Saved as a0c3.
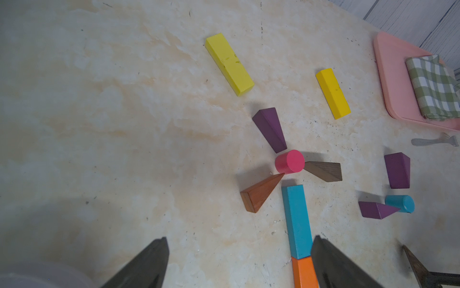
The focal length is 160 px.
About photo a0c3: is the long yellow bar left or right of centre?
right
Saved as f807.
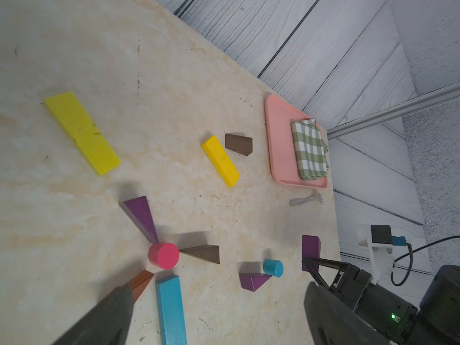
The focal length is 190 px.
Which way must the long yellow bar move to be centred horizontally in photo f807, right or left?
right
